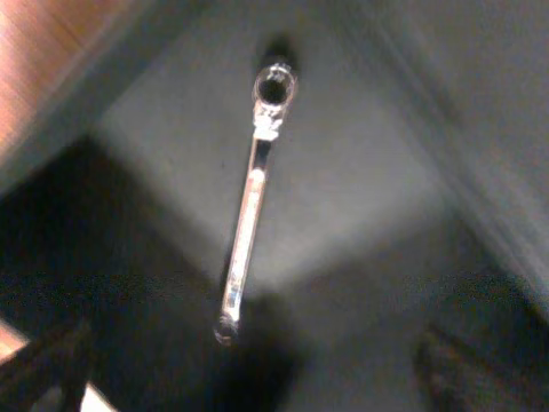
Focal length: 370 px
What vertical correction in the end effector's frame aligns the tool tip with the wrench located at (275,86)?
5.0 cm up

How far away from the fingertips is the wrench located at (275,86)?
11.4 cm

